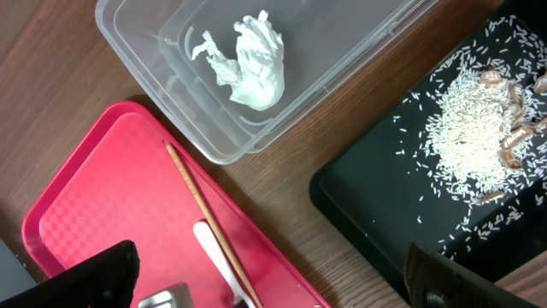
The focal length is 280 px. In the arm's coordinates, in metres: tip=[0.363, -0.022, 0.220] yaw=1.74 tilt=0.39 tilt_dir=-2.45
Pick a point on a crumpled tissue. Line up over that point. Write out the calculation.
Crumpled tissue: pixel (248, 63)
Going straight down, the gripper lands at: (311, 164)
Offset right in the picture ≈ -0.063 m
Offset up in the picture ≈ 0.107 m
Picture right, in the arm's axes = (cos(yaw), sin(yaw)) = (cos(1.74), sin(1.74)) = (-0.168, 0.986)
Picture up, in the arm's axes = (-sin(yaw), cos(yaw)) = (-0.986, -0.168)
Move = offset right × picture right + offset up × picture up = -0.063 × (-0.168, 0.986) + 0.107 × (-0.986, -0.168) = (-0.095, -0.080) m
Target = tip + move = (0.363, -0.022) + (-0.095, -0.080) = (0.268, -0.102) m
Length of the move = √((-0.095)² + (-0.080)²) = 0.124 m
Lined up already (within 0.02 m)? 0.124 ≥ 0.02, so no
